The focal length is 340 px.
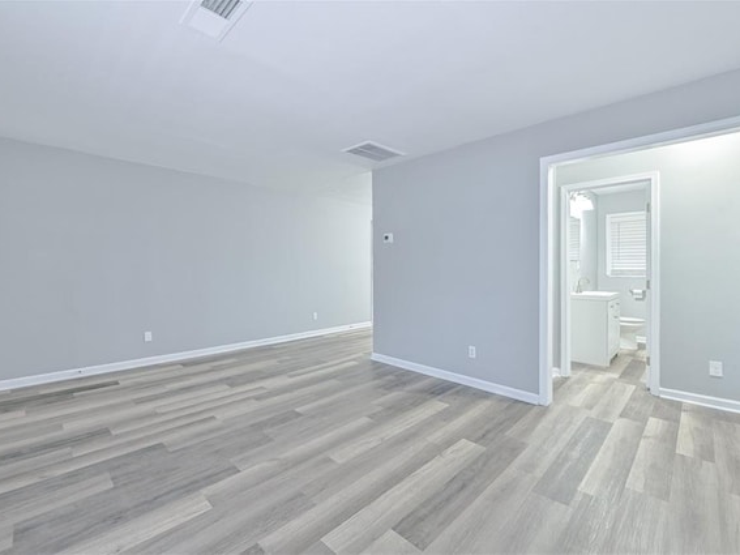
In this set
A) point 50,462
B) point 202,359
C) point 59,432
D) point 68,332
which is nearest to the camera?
point 50,462

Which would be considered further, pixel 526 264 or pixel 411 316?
pixel 411 316

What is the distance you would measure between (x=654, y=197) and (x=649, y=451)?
8.07ft

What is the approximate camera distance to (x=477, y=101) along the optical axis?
2.75 meters

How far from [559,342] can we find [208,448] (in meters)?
3.67

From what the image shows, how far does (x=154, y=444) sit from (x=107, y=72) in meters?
2.64

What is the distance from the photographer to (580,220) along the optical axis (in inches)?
213

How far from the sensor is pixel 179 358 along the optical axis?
16.0 feet

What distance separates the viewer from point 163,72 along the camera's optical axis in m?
2.42

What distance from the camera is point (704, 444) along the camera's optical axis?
239 centimetres

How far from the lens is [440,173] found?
400cm

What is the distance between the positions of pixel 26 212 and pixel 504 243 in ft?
16.8

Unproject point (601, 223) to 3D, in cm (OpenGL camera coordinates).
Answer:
(431, 100, -627)

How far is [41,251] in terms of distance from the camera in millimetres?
3956

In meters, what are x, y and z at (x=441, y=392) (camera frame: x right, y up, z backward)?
(0.75, -1.19, -3.55)

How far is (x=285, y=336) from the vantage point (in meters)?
6.08

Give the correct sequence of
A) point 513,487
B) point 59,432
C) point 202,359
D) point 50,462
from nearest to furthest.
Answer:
point 513,487 → point 50,462 → point 59,432 → point 202,359

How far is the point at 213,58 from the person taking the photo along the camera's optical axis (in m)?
2.25

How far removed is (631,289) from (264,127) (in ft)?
20.7

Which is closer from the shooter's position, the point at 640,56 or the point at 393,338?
the point at 640,56

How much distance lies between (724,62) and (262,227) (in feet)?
18.0

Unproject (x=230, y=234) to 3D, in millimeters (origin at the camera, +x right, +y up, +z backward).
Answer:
(-2158, 669, -5423)

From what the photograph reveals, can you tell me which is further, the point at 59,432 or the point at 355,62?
the point at 59,432
